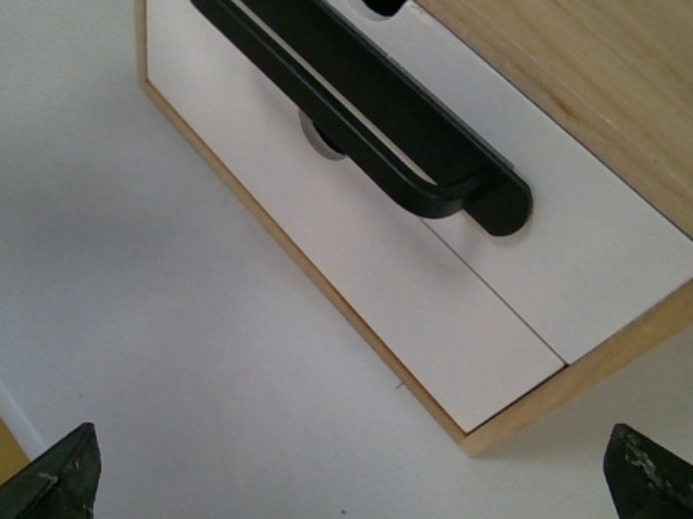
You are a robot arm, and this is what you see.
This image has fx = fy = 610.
> Estimate the distance between the camera and the handle at <351, 82>.
a) 26.0cm
b) 83.4cm
c) 46.6cm
a
> Which is closest to the camera between pixel <457, 286> and pixel <380, 344>?
a) pixel <380, 344>
b) pixel <457, 286>
b
> Who's closer to the camera, pixel <155, 297> or pixel <552, 269>?
a) pixel <155, 297>
b) pixel <552, 269>
b
> what is distance of pixel <142, 387> to the camera
a) 17.3cm
b) 33.1cm
b
> How far is the handle at <351, 82> to pixel <457, 286>?
a) 17.1cm
b) 6.5cm
c) 10.5cm
d) 4.0cm
c
> Work out how far pixel <168, 146> is from the camera's viewpoint.
a) 29.5cm
b) 43.2cm
c) 63.3cm
b
> Let me know the depth of pixel <13, 412>.
a) 16.3cm
b) 30.6cm
b
